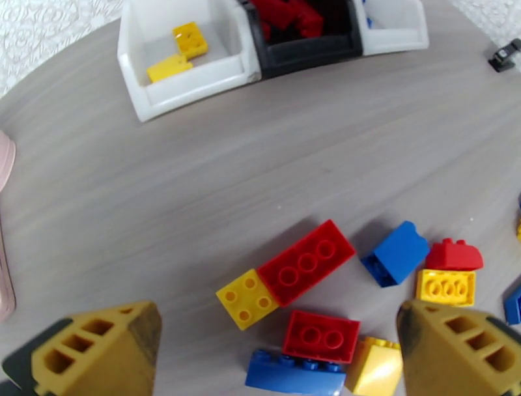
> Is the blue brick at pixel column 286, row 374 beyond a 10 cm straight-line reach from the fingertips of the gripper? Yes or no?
No
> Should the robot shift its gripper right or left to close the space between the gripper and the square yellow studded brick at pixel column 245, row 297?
Left
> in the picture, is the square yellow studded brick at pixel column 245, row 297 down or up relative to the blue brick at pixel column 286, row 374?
Up
